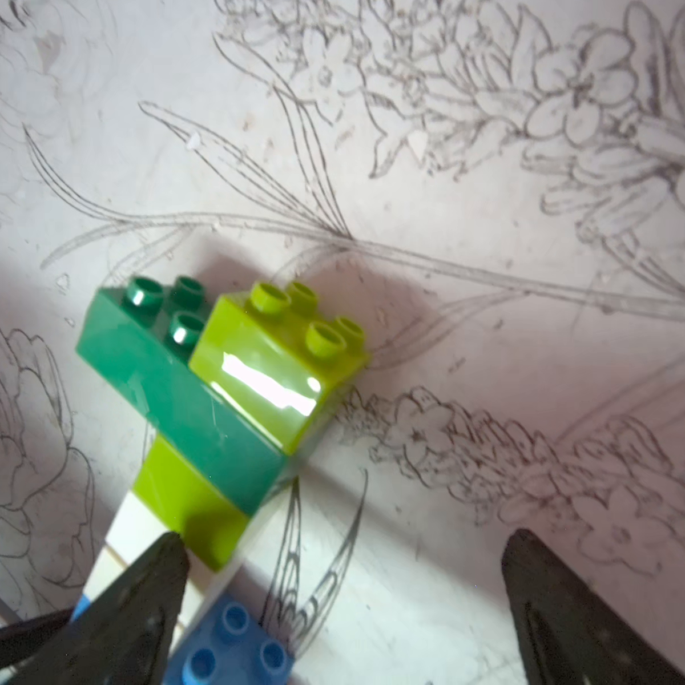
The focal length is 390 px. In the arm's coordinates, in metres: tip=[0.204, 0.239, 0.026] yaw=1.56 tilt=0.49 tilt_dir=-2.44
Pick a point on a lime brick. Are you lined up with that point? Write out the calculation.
Lime brick: at (281, 361)
Where the gripper would land: (371, 511)
Error right in the image ~ -0.012 m
Error up in the image ~ 0.047 m
Image right, in the arm's axes = (cos(yaw), sin(yaw)) = (cos(1.56), sin(1.56)) = (0.011, 1.000)
Image up, in the arm's axes = (-sin(yaw), cos(yaw)) = (-1.000, 0.011)
Move = error right * image right + error up * image up = -0.012 * (0.011, 1.000) + 0.047 * (-1.000, 0.011) = (-0.047, -0.011) m
Target = tip + move = (0.204, 0.239) + (-0.047, -0.011) = (0.157, 0.228) m
Distance to move = sqrt((-0.047)**2 + (-0.011)**2) = 0.048 m
Lined up (within 0.02 m)? 0.048 >= 0.02, so no
